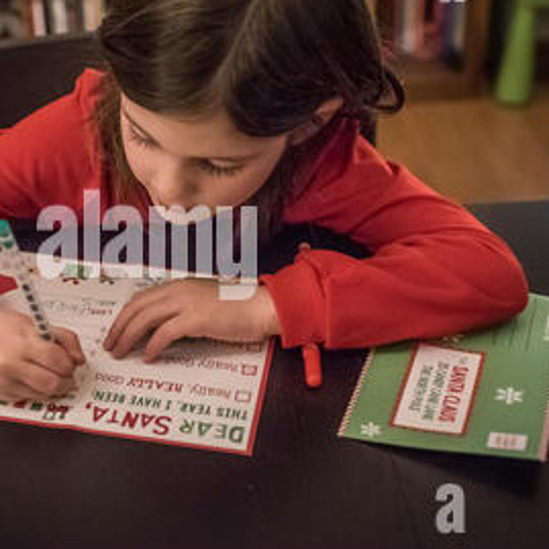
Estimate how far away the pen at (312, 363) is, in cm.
82.8
